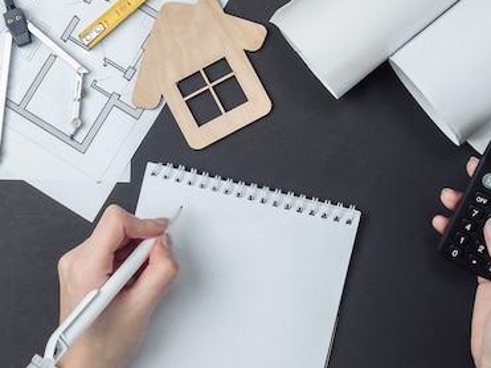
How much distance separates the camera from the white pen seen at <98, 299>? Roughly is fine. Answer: About 743 millimetres.
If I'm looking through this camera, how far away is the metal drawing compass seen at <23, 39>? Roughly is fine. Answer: That's 836 millimetres.
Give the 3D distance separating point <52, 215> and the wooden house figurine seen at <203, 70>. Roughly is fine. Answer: Estimated: 146 millimetres.
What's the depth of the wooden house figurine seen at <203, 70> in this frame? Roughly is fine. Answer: Roughly 837 millimetres from the viewpoint.
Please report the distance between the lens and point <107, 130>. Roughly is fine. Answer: The depth is 838 millimetres.
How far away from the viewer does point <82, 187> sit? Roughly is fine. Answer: Estimated at 838 millimetres.
